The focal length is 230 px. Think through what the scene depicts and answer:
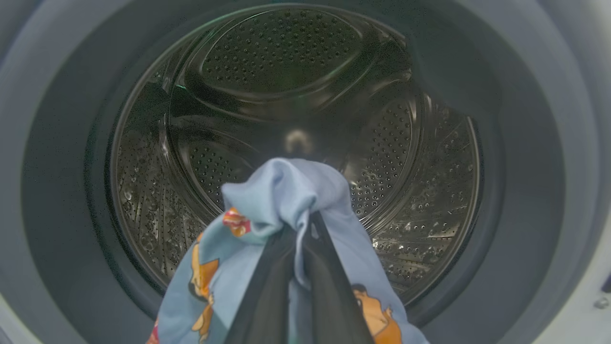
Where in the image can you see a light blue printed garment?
(281, 201)

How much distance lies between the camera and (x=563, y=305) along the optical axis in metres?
0.121

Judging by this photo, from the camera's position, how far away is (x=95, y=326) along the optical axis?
0.139 meters

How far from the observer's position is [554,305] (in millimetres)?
121

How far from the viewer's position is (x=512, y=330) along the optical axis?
13.6 cm
